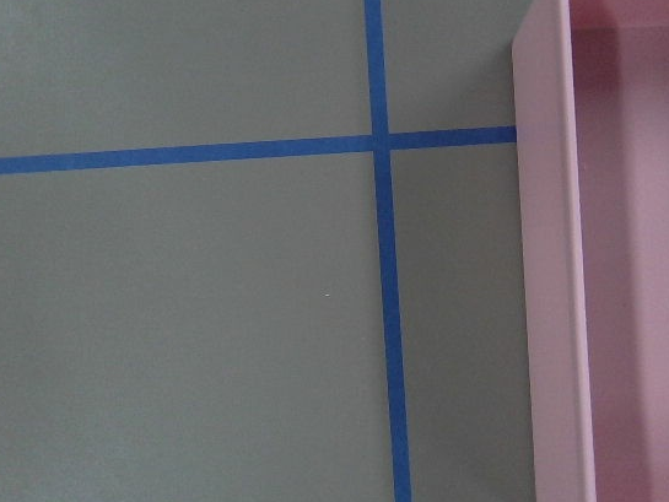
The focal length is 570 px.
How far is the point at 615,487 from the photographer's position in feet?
1.125

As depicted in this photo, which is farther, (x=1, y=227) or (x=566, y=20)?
(x=1, y=227)

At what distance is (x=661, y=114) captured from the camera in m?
0.337

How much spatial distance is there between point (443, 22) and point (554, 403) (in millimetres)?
226

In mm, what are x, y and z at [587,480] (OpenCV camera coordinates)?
(108, 98, 244)

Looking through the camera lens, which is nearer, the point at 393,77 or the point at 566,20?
the point at 566,20

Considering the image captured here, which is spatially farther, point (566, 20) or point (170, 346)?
point (170, 346)

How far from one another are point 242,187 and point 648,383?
0.891ft

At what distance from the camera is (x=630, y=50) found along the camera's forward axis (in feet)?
1.105

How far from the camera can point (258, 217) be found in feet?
1.139

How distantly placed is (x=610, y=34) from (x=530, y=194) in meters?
0.115

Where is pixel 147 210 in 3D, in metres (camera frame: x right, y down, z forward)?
(-0.114, -0.025, 0.349)

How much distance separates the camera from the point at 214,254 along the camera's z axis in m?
0.348

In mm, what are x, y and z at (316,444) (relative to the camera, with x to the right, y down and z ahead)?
(-11, 118, 349)

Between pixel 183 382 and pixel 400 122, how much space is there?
206 mm

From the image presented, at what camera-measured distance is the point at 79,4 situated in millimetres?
347

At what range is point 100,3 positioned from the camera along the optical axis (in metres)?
0.347

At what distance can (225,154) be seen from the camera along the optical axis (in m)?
0.347

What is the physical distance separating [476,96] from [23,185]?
0.922 ft

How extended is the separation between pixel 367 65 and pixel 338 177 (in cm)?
7.0

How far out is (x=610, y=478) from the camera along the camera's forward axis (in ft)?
1.124
